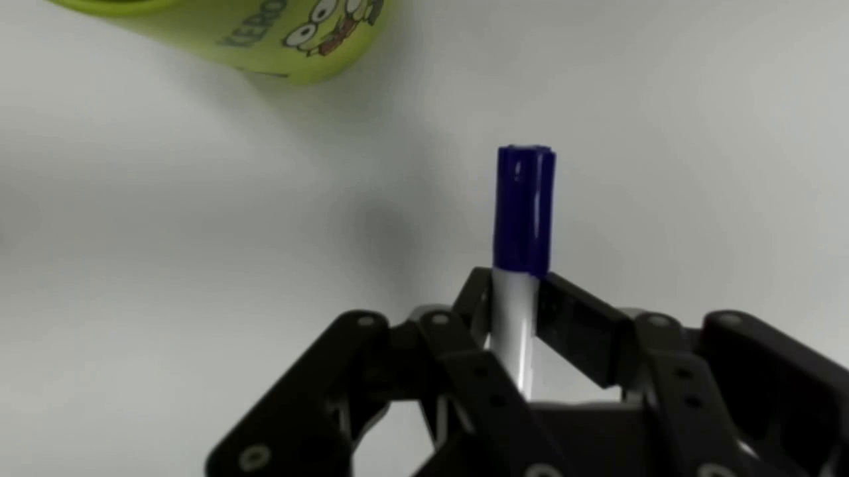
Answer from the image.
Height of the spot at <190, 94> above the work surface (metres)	0.000
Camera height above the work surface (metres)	0.197
